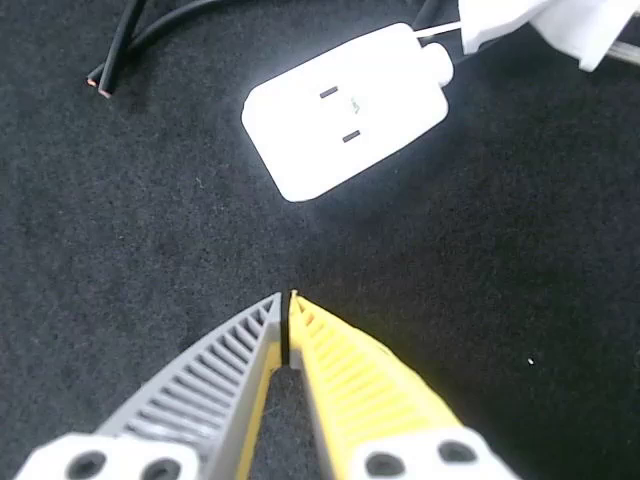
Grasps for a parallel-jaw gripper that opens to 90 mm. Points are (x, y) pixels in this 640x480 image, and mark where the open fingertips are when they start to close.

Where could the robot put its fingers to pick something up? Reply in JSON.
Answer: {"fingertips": [[313, 48], [397, 209]]}

